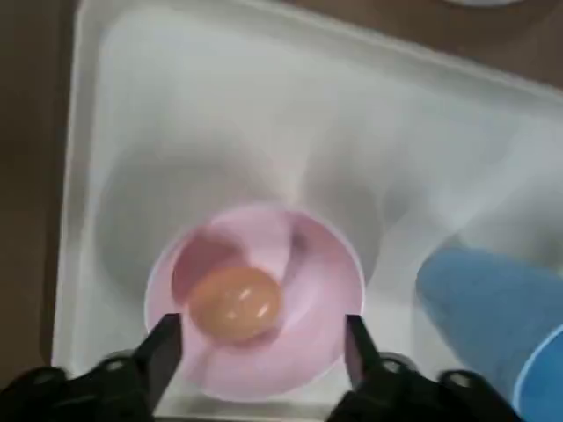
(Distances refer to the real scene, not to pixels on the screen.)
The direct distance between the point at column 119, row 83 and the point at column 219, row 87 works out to 5.4 cm.
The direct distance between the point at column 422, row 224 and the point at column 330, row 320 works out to 9.3 cm.
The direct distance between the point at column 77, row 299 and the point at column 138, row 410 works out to 16.3 cm.
